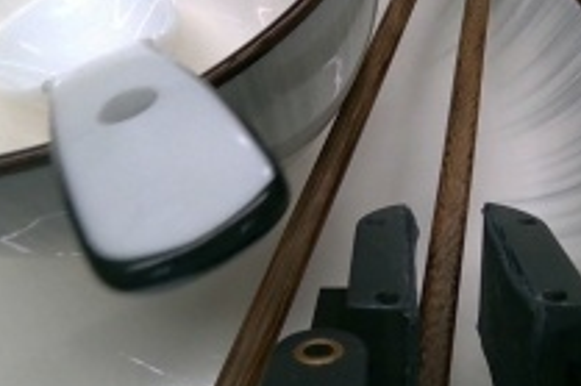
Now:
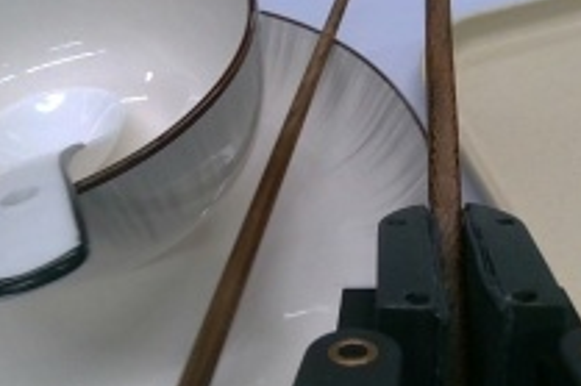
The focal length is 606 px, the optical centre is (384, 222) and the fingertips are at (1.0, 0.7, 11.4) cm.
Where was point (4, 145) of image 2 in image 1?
[21, 60]
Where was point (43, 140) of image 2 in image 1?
[70, 50]
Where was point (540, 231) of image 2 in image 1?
out of view
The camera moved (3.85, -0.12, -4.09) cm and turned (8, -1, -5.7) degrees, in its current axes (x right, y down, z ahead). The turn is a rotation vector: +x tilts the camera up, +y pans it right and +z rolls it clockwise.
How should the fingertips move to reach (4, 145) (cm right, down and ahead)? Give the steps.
Match in image 1: (21, 60)
Lens distortion: small
Corrected for the turn = (21, 60) rotated by (-8, 1, 5.7) degrees = (59, 116)
Shift in x = 59 - 4 = 55 px
Pixels from centre = 59 - 384 = -325 px
Depth = (focal length * move right - pixels from centre * move ahead) / shift = (606 * 3.85 - (-325) * (-4.09)) / 55 = (2333.1 - 1329.25) / 55 = 1003.85 / 55 = 18.3 cm
Right of the camera = (x - centre x) * depth / focal length = (4 - 384) * 18.3 / 606 = -11.5 cm
Down from the camera = (y - centre y) * depth / focal length = (145 - 222) * 18.3 / 606 = -2.3 cm
Offset = (right, down, depth) - fingertips = (-11.5, -2.3, 18.3) - (1.0, 0.7, 11.4) = (-12.5, -3.0, 6.9) cm
Between the fingers? no
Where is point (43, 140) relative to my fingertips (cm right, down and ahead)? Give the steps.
Match in image 1: (70, 50)
Lens distortion: small
Corrected for the turn = (70, 50) rotated by (-8, 1, 5.7) degrees = (107, 111)
Shift in x = 107 - 43 = 64 px
Pixels from centre = 107 - 384 = -277 px
Depth = (focal length * move right - pixels from centre * move ahead) / shift = (606 * 3.85 - (-277) * (-4.09)) / 64 = (2333.1 - 1132.93) / 64 = 1200.17 / 64 = 18.8 cm
Right of the camera = (x - centre x) * depth / focal length = (43 - 384) * 18.8 / 606 = -10.6 cm
Down from the camera = (y - centre y) * depth / focal length = (140 - 222) * 18.8 / 606 = -2.5 cm
Offset = (right, down, depth) - fingertips = (-10.6, -2.5, 18.8) - (1.0, 0.7, 11.4) = (-11.6, -3.2, 7.4) cm
Between the fingers? no
